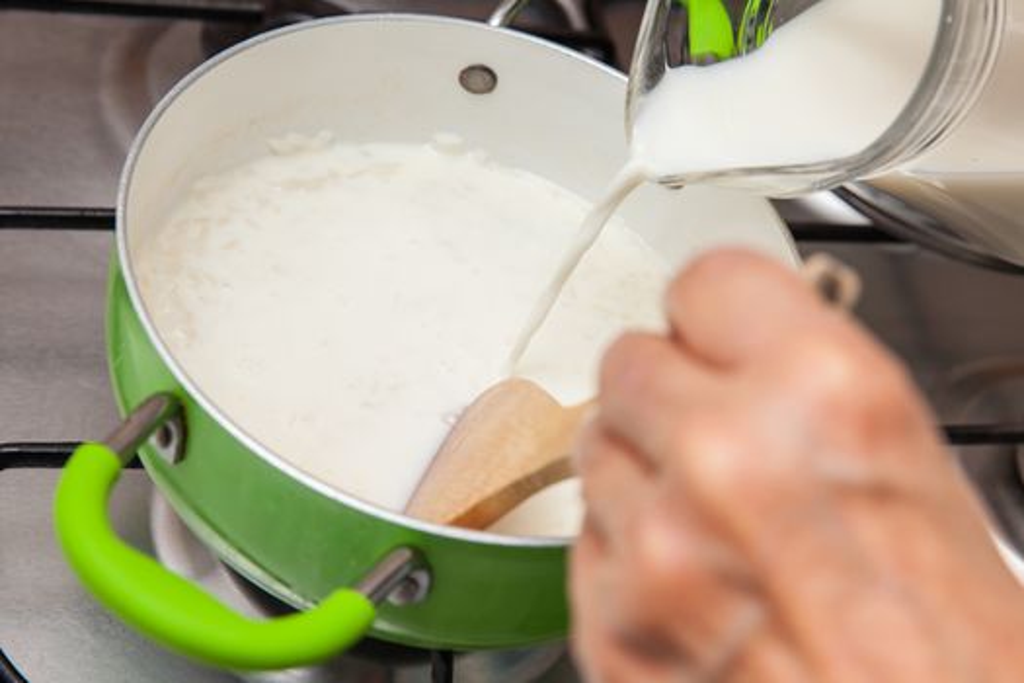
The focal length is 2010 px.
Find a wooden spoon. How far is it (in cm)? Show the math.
Pixel: (539, 434)
Edge pixels: (406, 508), (851, 270)
Apparent size = sqrt((851 - 406)**2 + (508 - 270)**2) = 505 px
Actual size ~ 16.0 cm
Depth = focal length * actual size / apparent size = 2010 * 16.0 / 505 = 63.7 cm
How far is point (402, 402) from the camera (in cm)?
73.3
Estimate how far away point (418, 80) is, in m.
0.829
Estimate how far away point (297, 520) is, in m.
0.594
